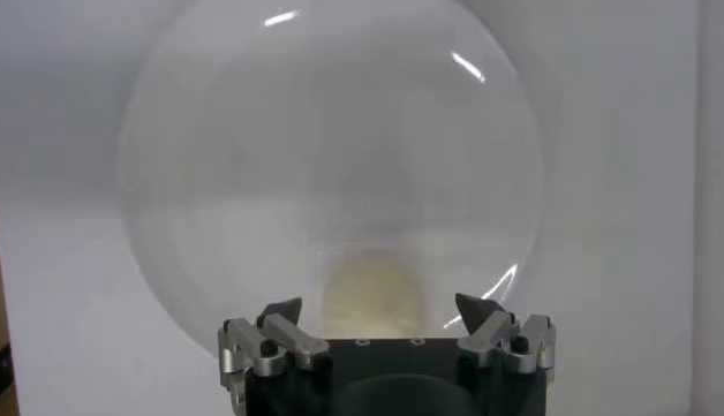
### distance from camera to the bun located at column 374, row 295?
309mm.

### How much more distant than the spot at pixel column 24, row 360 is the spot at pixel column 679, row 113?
81mm.

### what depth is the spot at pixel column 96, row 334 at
278mm.

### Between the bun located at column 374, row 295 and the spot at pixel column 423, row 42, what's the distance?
205mm.

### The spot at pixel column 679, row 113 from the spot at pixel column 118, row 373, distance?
532mm.

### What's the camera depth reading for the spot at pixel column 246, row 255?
290mm.

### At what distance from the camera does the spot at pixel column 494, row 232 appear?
321mm.

